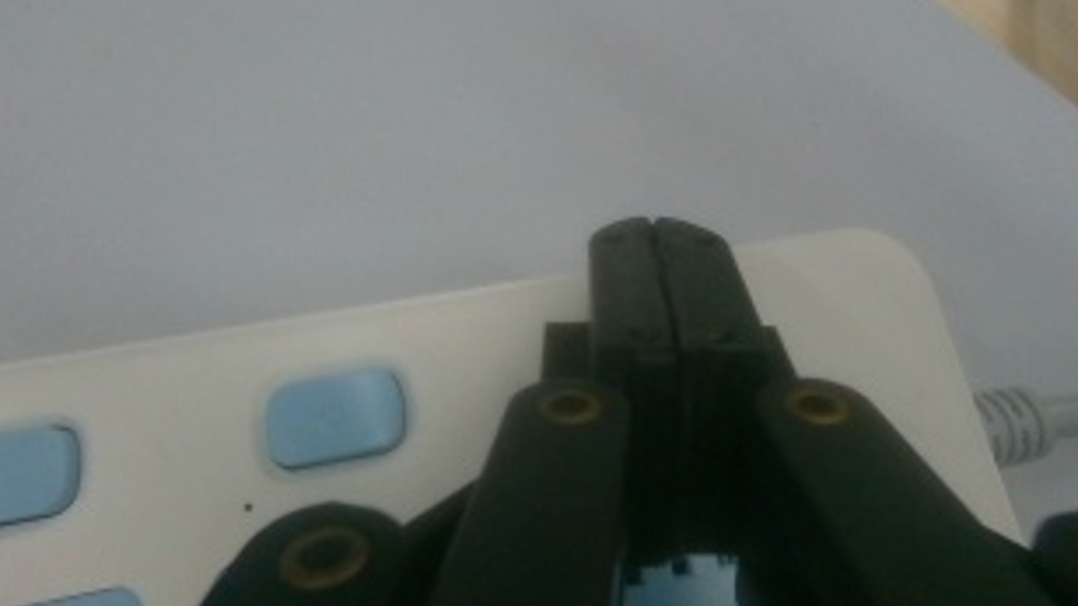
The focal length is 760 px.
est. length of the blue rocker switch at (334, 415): 1.8 cm
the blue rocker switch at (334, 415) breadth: 1.1 cm
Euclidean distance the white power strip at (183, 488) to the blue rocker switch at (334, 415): 2.1 cm
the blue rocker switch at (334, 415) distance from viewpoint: 10.2 cm
